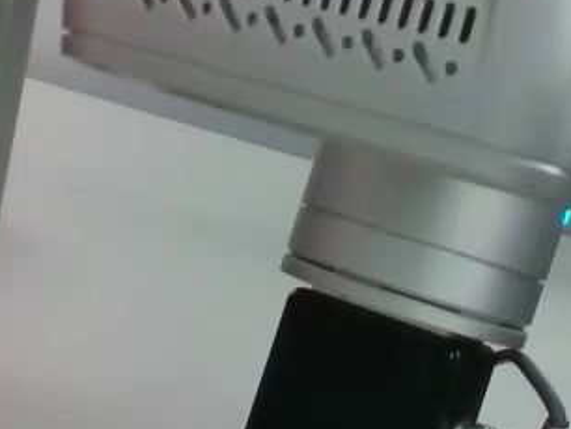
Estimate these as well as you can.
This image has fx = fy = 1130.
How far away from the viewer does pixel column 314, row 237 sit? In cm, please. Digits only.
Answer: 21.7
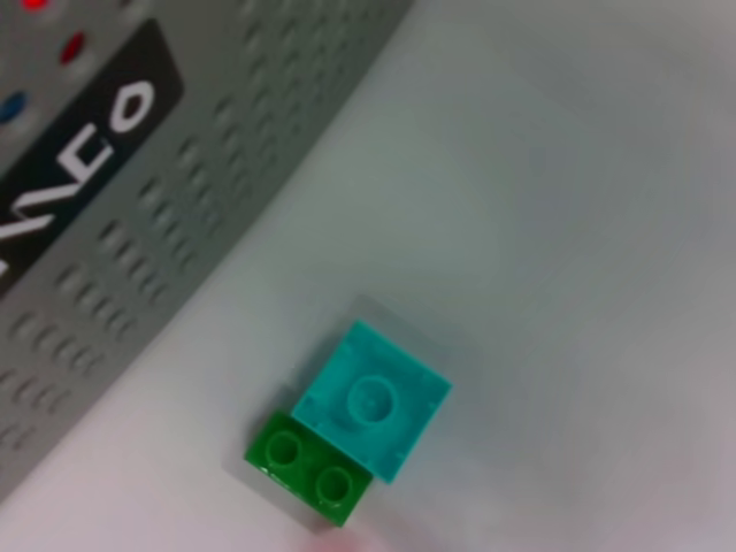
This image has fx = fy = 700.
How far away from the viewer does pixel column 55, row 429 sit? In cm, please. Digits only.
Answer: 15.9
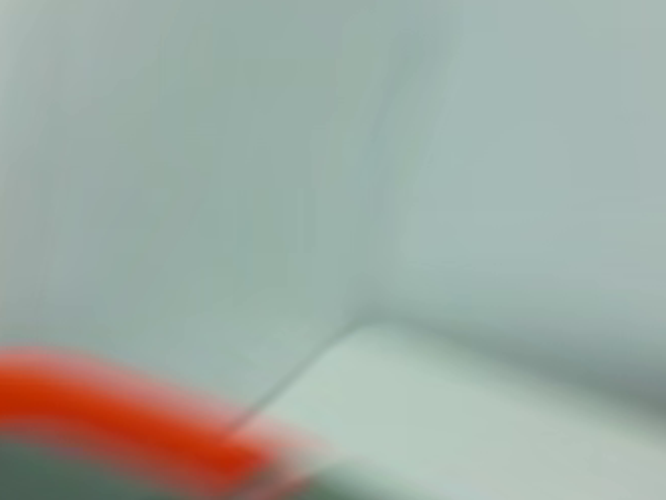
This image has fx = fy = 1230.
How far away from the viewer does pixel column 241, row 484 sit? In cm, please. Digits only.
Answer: 40.5
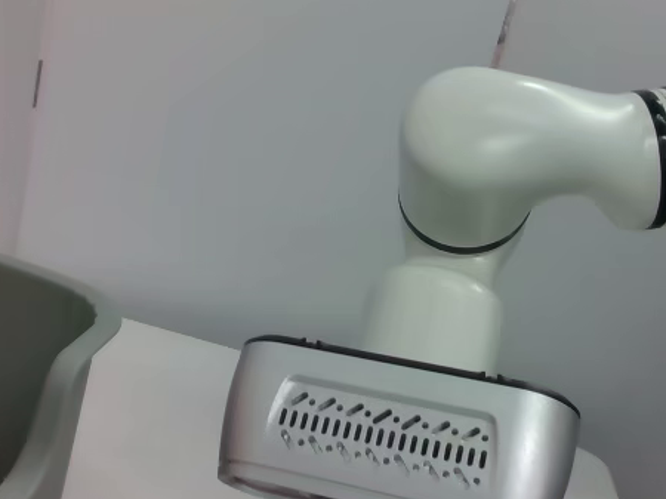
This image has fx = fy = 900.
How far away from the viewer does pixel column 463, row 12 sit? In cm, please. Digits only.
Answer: 77.8
